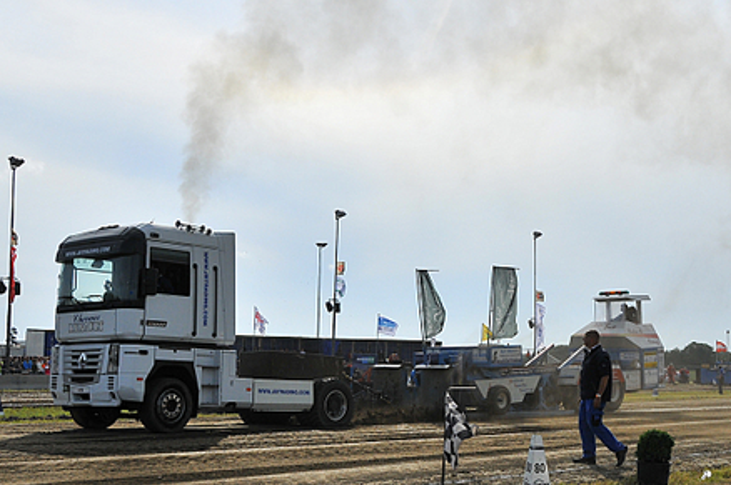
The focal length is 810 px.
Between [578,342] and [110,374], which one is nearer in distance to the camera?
[110,374]

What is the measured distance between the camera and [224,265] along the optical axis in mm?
15367

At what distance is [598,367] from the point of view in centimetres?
1067

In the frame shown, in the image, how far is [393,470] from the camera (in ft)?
34.5

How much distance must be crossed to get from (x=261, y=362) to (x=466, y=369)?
7086 millimetres

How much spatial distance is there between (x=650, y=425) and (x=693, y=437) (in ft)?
9.58

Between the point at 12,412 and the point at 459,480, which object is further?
the point at 12,412

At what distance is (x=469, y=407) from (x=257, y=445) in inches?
360

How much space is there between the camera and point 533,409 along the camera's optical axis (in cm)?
2285

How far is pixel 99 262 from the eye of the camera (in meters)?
14.6

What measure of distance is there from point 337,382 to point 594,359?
767 cm

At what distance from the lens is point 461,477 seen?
9945 millimetres

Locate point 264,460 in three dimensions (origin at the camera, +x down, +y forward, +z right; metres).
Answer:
(3.03, 11.24, -1.39)

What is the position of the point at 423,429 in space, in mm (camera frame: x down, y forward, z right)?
(3974, 17094, 1222)

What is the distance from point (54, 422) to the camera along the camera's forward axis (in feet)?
58.8

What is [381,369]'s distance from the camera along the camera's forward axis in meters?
20.5

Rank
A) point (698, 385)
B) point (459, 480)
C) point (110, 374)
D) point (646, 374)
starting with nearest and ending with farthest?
1. point (459, 480)
2. point (110, 374)
3. point (646, 374)
4. point (698, 385)

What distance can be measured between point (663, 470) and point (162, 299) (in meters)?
8.91

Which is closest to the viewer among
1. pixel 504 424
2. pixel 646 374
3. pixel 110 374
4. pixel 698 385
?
pixel 110 374

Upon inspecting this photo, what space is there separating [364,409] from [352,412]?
224cm

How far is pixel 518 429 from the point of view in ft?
55.4

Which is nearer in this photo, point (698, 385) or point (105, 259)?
point (105, 259)

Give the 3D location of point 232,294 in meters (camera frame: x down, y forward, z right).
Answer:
(0.98, 15.47, -2.48)
